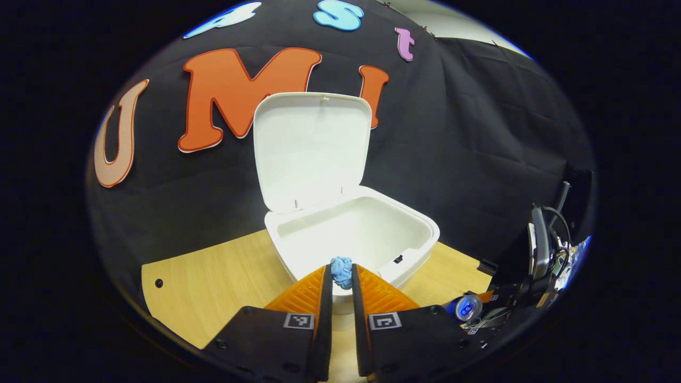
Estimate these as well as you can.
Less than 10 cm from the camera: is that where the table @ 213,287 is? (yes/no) No
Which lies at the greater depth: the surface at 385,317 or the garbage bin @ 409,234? The garbage bin @ 409,234
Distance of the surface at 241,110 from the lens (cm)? 29.8 cm
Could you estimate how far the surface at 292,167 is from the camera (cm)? 22.8 cm
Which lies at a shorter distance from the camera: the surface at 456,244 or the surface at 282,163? The surface at 282,163
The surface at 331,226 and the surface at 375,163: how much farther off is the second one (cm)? 29.1 cm
